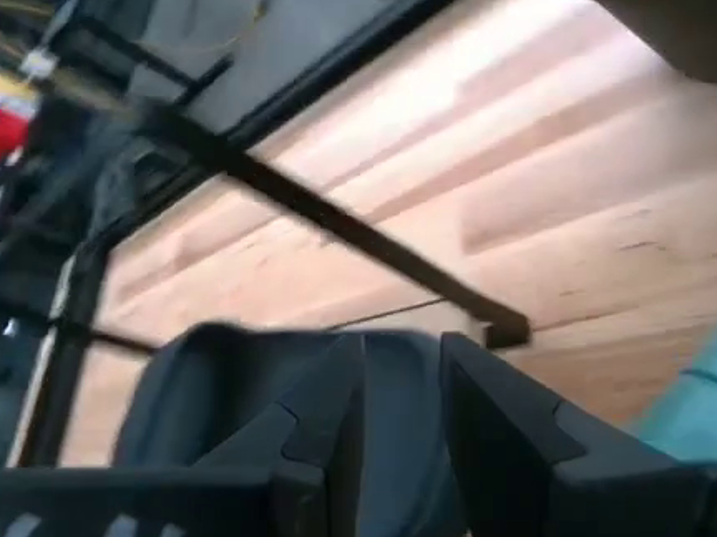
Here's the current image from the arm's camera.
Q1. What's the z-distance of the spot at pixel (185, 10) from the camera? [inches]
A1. Roughly 166.5 in

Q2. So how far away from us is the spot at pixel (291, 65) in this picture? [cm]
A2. Roughly 257.2 cm

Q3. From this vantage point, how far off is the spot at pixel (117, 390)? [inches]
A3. Roughly 20.6 in

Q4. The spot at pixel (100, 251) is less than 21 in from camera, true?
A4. No

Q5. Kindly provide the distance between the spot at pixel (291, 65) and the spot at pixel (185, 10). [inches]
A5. Roughly 88.1 in

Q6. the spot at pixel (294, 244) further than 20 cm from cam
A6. Yes

